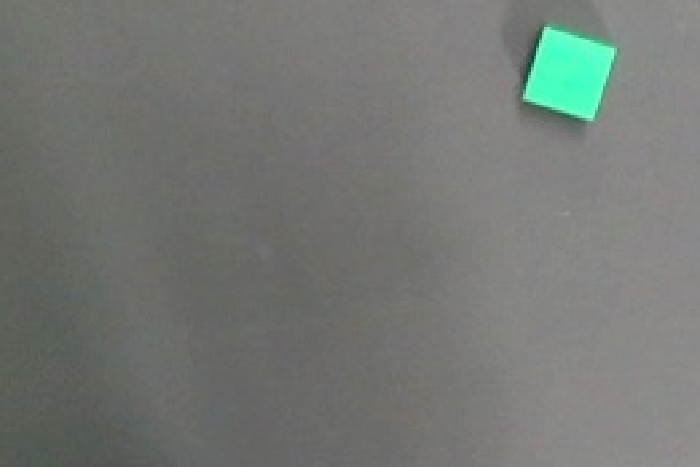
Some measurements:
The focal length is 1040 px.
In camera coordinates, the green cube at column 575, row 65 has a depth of 48.0 centimetres.
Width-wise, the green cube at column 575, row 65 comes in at 3.5 centimetres.
